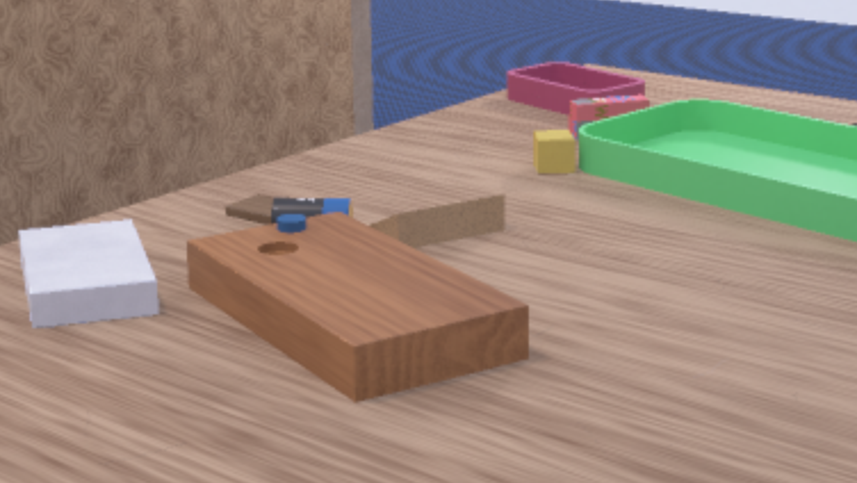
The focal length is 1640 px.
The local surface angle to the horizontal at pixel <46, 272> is 0 degrees.
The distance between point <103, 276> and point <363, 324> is 18.2 centimeters.
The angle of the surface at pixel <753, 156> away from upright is 90 degrees.
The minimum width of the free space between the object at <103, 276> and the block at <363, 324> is 2.3 centimeters.
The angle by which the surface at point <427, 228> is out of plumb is 0 degrees.
